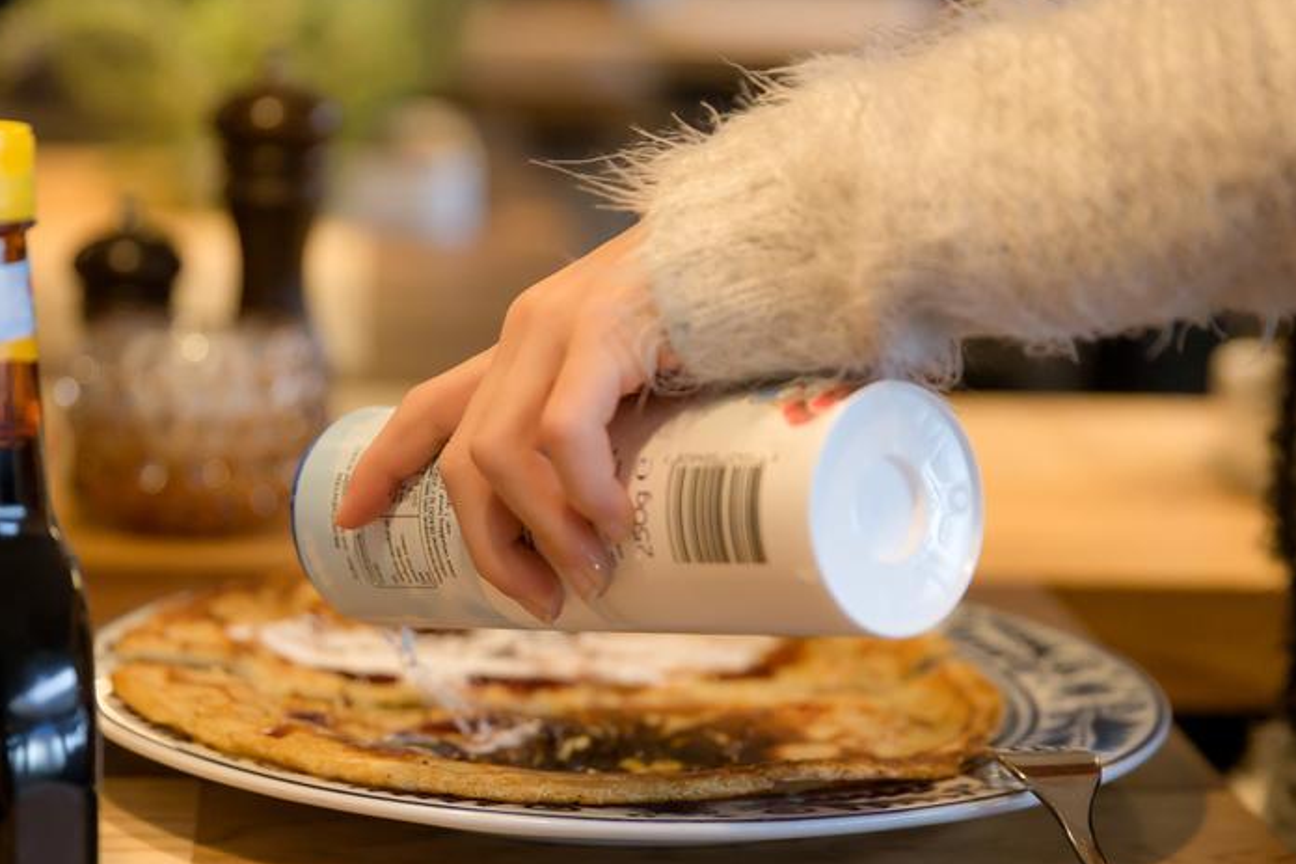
If I'm looking through this camera, how far away is the savory crepe located at <546, 704>?
97.5 centimeters
Which lies at a shorter distance from the camera: the point at <12, 717> or the point at <395, 459>?
The point at <12, 717>
How far back from the lens is the white canister located at <697, 520>?
77.6 centimeters
Of the point at <431, 851> and the point at <1093, 64>, which has the smaller depth?
The point at <1093, 64>
Distance, the white canister located at <697, 520> to the point at <431, 851>?
15.4 centimeters
